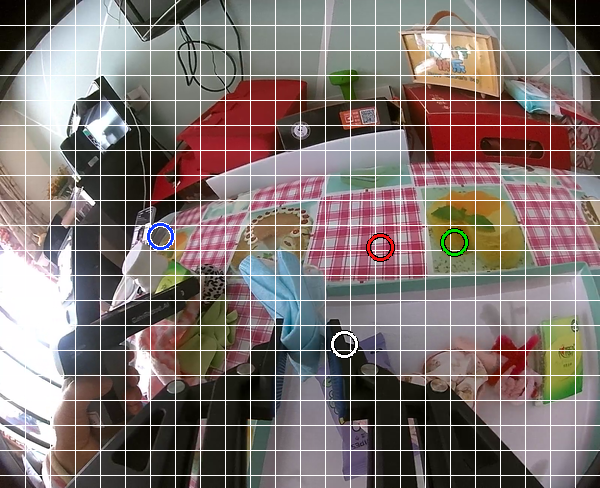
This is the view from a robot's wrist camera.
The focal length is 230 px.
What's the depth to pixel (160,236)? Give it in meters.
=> 0.454
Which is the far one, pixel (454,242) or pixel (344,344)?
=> pixel (454,242)
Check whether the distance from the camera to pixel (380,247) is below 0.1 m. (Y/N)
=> N.
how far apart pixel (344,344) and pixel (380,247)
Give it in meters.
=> 0.149
